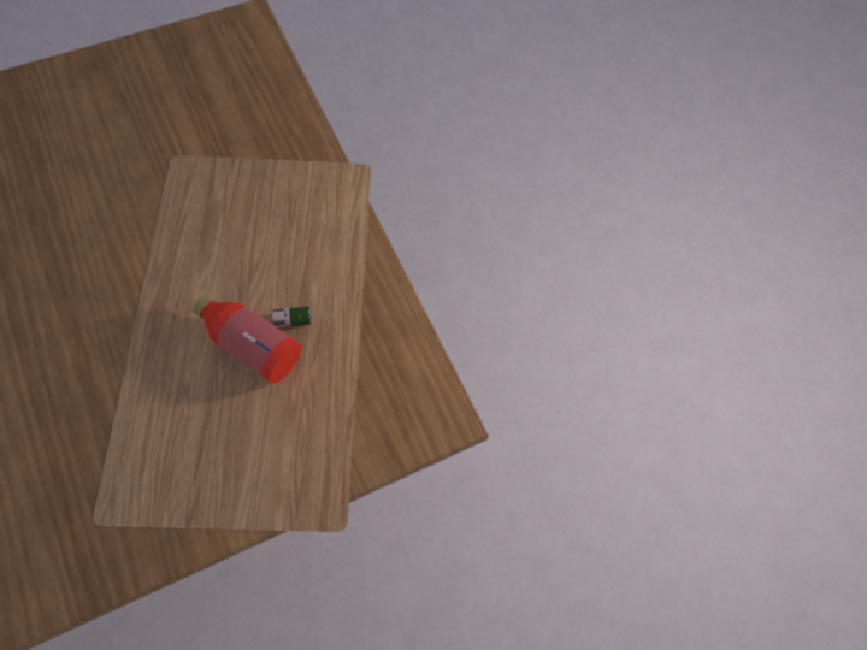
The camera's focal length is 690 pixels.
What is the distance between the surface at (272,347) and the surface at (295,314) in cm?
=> about 7.7 centimetres
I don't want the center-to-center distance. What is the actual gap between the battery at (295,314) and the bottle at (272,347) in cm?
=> about 0.8 centimetres
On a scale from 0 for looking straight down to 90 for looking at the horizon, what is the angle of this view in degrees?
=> about 25 deg
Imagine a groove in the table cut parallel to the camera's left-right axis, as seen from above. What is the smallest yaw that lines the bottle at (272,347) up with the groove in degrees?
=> about 35 deg
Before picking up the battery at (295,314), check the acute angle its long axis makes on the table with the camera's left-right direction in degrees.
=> about 8 deg
